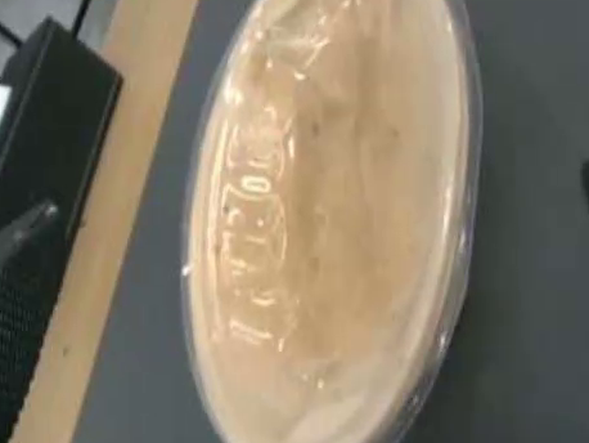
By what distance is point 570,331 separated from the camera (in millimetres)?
225

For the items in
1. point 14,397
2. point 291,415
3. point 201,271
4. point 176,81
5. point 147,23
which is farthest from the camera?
point 147,23

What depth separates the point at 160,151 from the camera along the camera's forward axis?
52.0cm

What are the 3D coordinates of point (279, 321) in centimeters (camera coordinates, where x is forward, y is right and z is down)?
(26.6, -0.6, 3.1)

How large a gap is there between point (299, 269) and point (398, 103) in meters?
0.07

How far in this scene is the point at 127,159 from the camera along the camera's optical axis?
0.57 metres

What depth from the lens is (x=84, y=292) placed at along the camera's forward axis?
53.7cm

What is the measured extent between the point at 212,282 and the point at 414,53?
0.11 m

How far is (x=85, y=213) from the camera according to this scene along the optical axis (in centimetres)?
59.7

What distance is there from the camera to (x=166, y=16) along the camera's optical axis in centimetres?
62.6

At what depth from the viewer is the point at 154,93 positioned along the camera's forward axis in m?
0.58

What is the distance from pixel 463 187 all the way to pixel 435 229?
0.046 ft

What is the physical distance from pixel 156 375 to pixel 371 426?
0.788 feet

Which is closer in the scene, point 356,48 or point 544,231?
point 544,231

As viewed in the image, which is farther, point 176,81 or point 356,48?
point 176,81

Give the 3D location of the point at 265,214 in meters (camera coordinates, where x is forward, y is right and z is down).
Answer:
(0.293, -0.014, -0.003)

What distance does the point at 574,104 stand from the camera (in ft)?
0.82

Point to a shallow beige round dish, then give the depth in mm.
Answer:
(332, 195), 295 mm
